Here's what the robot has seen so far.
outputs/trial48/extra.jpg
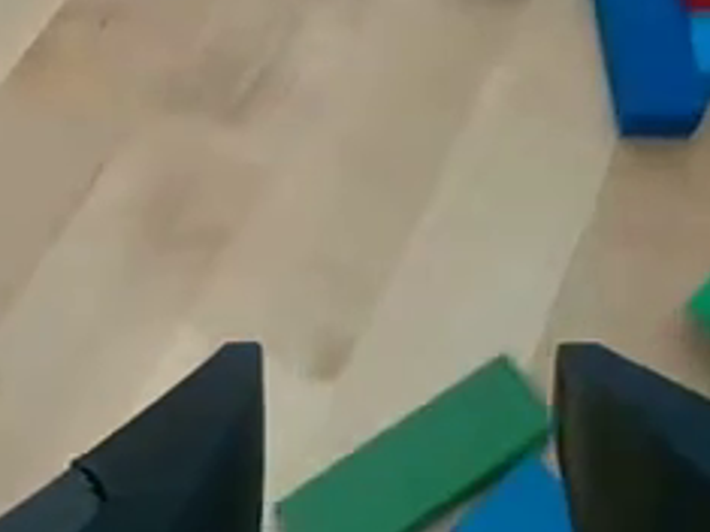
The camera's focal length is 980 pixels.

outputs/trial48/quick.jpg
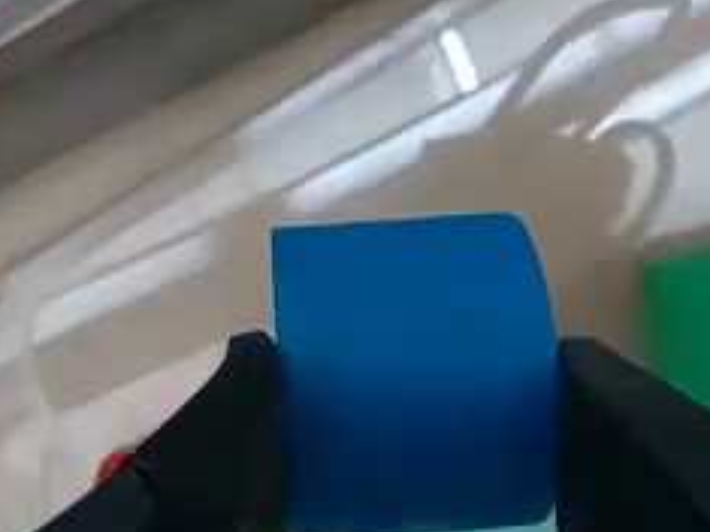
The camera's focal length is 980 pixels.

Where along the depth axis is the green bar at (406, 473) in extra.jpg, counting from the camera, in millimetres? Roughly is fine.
249 mm.
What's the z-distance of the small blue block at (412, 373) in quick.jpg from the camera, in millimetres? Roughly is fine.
Looks like 98 mm.
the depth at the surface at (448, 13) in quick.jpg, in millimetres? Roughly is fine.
Roughly 179 mm from the viewpoint.
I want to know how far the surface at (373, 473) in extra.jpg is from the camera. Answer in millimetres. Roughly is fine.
It's roughly 249 mm from the lens.
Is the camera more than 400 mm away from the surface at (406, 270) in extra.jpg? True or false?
false
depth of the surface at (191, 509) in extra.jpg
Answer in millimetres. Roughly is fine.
71 mm or so.
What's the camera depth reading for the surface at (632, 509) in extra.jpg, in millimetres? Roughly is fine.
Roughly 86 mm.
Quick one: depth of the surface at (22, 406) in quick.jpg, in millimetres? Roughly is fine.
Its depth is about 195 mm.
